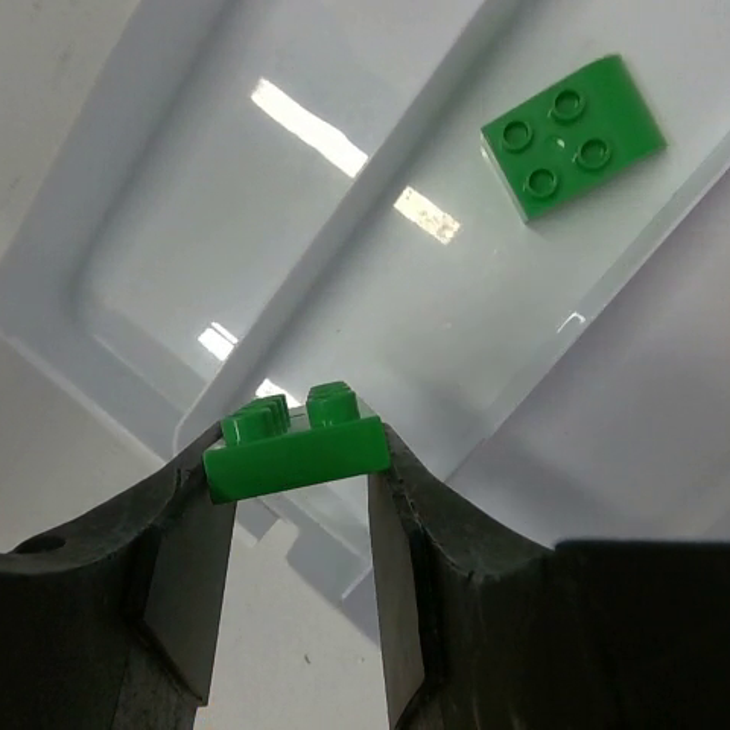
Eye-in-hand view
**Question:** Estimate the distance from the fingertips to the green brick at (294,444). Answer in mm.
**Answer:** 41 millimetres

